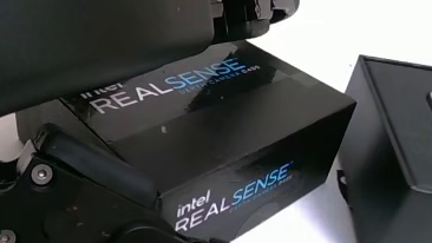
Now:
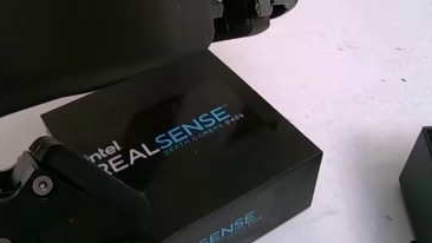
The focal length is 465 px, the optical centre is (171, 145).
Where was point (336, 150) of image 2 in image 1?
hidden
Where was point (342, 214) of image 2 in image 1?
hidden
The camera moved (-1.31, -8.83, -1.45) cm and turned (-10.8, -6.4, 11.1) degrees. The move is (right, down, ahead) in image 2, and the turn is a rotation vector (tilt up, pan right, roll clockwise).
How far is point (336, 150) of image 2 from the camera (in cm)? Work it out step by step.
In image 1: hidden, so can't triangulate
Depth: about 24.6 cm
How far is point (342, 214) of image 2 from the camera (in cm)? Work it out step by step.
In image 1: hidden, so can't triangulate
Depth: about 22.4 cm
